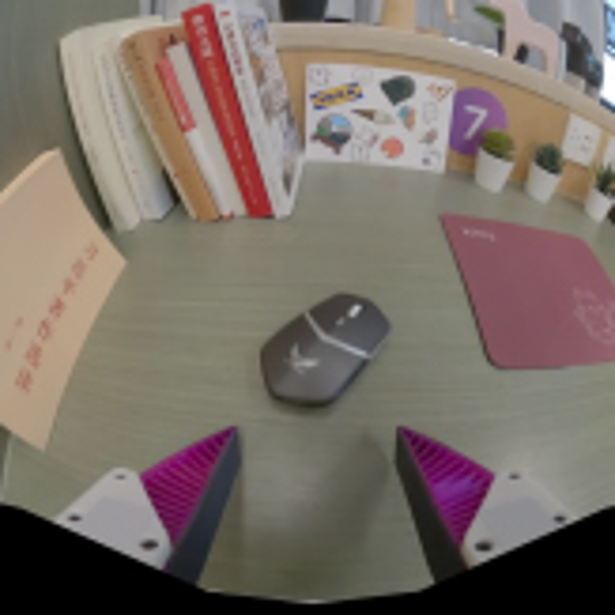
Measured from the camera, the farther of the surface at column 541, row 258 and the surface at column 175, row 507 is the surface at column 541, row 258.
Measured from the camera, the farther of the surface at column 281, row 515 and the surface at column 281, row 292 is the surface at column 281, row 292.
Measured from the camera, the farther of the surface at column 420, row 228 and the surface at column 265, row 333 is the surface at column 420, row 228.
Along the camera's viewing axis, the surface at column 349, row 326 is 9.1 inches out.
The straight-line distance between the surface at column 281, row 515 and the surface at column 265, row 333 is 5.5 inches.
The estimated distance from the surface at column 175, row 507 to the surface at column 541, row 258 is 16.5 inches.
